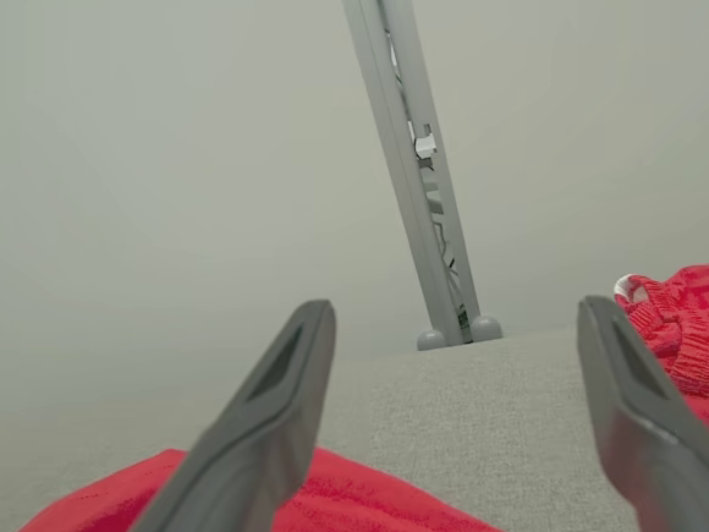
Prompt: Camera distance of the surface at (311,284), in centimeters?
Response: approx. 79.6 cm

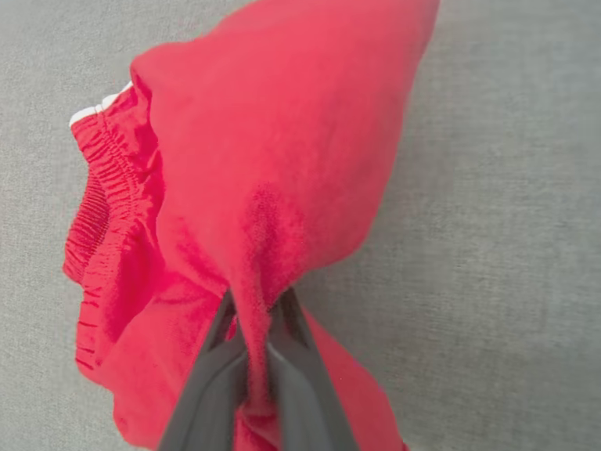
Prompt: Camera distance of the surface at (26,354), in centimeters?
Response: approx. 24.7 cm

